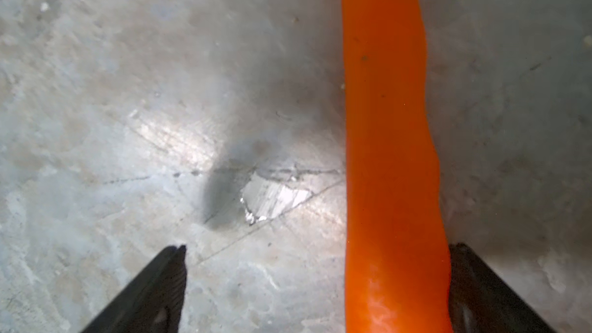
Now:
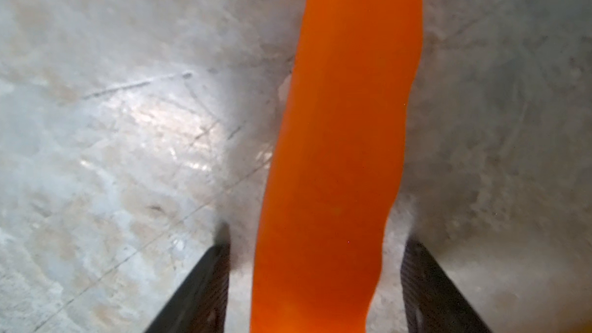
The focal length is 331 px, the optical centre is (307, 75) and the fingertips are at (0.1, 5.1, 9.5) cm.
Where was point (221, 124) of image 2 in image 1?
[199, 211]
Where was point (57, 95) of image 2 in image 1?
[85, 179]
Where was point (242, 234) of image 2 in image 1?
[212, 299]
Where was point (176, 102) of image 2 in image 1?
[167, 192]
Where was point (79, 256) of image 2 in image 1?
[86, 300]
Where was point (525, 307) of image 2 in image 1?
out of view
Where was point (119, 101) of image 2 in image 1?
[127, 188]
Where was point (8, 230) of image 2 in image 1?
[37, 273]
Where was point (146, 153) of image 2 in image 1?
[143, 227]
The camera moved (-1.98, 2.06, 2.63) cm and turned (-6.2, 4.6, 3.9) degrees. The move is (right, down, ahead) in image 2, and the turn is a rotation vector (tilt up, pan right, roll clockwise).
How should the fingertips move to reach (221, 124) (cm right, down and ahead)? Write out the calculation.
Match in image 1: (199, 211)
Lens distortion: small, but non-square pixels can throw off triangulation
Estimated depth ≈ 8.0 cm
Right of the camera = (x - centre x) * depth / focal length = (221 - 307) * 8.0 / 331 = -2.1 cm
Down from the camera = (y - centre y) * depth / focal length = (124 - 75) * 8.0 / 331 = 1.2 cm
Offset = (right, down, depth) - fingertips = (-2.1, 1.2, 8.0) - (0.1, 5.1, 9.5) = (-2.2, -3.9, -1.5) cm
Between the fingers? no
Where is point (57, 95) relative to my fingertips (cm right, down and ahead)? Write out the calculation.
Match in image 1: (85, 179)
Lens distortion: small, but non-square pixels can throw off triangulation
Estimated depth ≈ 7.7 cm
Right of the camera = (x - centre x) * depth / focal length = (57 - 307) * 7.7 / 331 = -5.8 cm
Down from the camera = (y - centre y) * depth / focal length = (95 - 75) * 7.7 / 331 = 0.5 cm
Offset = (right, down, depth) - fingertips = (-5.8, 0.5, 7.7) - (0.1, 5.1, 9.5) = (-5.9, -4.6, -1.8) cm
Between the fingers? no
